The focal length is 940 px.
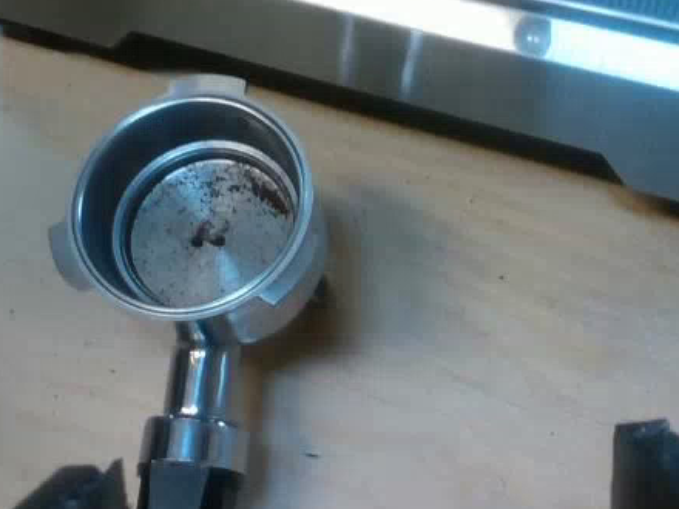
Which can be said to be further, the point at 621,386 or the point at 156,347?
the point at 156,347

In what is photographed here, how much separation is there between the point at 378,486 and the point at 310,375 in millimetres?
38

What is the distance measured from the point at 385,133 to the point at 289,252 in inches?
4.02

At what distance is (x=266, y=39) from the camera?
0.927 feet

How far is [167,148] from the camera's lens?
9.58 inches

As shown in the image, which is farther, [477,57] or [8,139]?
[8,139]

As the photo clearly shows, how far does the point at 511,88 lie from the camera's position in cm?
25.8

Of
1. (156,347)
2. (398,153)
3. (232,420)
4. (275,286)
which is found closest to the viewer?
(275,286)

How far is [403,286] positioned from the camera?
278mm

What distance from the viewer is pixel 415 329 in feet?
0.89

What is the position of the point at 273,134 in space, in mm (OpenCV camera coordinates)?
(-16, -29, 230)

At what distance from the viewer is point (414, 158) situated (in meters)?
0.30

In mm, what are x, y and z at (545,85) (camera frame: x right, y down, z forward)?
(55, -45, 252)

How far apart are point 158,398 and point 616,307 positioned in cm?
13.3

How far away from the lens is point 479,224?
28.5 cm

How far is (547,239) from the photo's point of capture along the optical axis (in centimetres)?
28.0

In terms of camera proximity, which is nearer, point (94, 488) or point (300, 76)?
point (94, 488)

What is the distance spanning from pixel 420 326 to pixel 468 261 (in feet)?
0.08

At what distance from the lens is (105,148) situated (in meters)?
0.23

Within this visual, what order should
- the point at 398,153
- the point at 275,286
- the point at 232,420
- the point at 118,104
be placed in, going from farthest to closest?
the point at 118,104
the point at 398,153
the point at 232,420
the point at 275,286

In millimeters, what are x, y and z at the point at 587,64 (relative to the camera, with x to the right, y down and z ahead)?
(63, -49, 244)

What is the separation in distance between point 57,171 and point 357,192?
0.10m

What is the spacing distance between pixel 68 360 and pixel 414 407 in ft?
0.34
